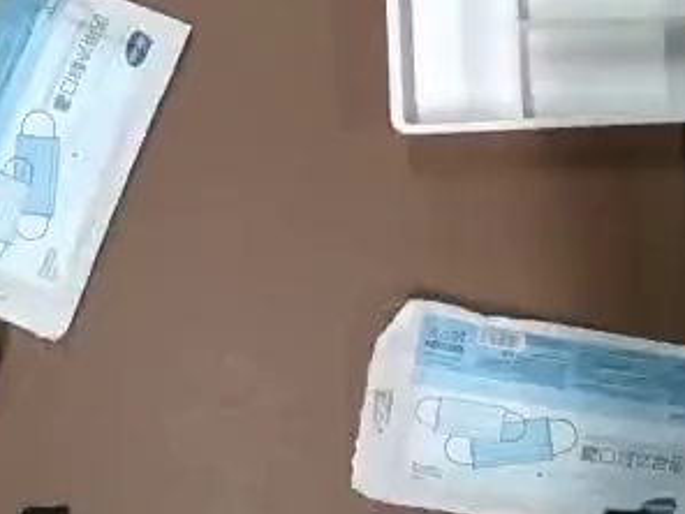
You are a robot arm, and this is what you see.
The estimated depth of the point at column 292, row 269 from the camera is 64.7 centimeters.
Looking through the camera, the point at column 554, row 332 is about 62.2 centimeters away.
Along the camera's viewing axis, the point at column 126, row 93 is 64.6 centimeters out.
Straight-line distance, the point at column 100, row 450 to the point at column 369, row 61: 34.1 centimeters.
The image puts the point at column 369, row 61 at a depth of 63.7 centimeters.
